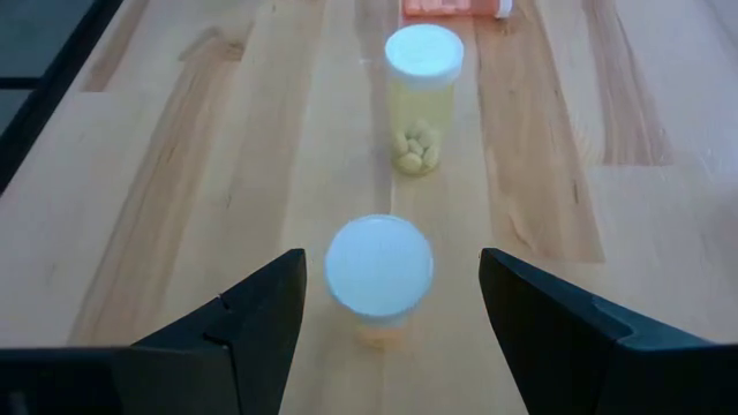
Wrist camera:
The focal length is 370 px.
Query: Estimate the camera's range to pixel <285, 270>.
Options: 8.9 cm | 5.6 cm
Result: 8.9 cm
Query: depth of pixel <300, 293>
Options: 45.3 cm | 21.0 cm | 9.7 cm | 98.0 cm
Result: 9.7 cm
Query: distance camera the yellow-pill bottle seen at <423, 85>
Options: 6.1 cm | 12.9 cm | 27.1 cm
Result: 12.9 cm
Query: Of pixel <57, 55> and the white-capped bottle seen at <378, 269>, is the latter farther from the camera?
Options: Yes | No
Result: No
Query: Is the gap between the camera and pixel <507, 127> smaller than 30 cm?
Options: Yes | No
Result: Yes
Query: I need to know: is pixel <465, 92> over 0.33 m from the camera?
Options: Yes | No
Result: No
